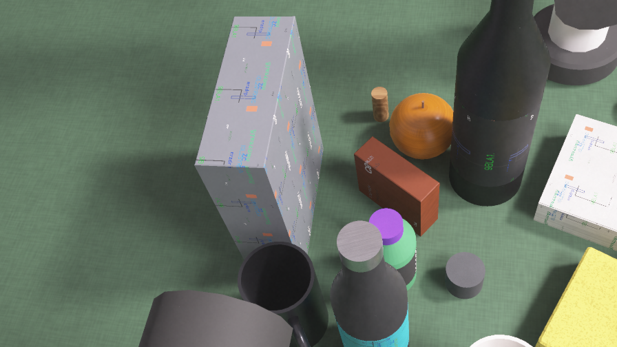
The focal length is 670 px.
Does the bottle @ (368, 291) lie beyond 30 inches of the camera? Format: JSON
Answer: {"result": false}
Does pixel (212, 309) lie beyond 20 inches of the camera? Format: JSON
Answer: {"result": false}
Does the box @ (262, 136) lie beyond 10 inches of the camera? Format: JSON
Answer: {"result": true}
